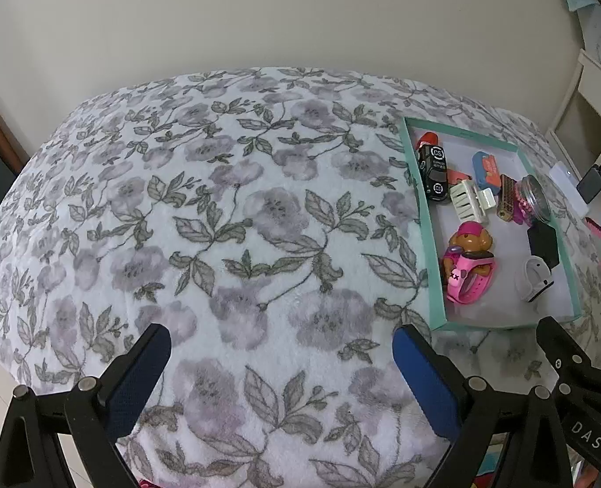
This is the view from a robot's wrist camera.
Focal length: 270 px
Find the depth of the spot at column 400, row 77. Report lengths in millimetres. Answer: 479 mm
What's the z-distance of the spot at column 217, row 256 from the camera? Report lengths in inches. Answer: 10.5 in
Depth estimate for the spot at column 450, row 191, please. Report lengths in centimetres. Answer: 27.7 cm
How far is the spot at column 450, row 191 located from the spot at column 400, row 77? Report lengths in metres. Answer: 0.363 m
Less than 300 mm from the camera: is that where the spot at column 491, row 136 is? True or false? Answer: False
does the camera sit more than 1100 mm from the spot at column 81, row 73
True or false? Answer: False
